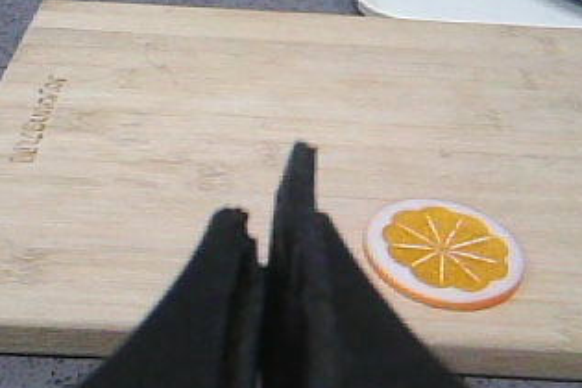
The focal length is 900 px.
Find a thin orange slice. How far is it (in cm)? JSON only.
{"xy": [436, 250], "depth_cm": 33.5}
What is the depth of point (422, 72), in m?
0.458
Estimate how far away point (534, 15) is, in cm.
55.8
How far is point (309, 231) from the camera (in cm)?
10.9
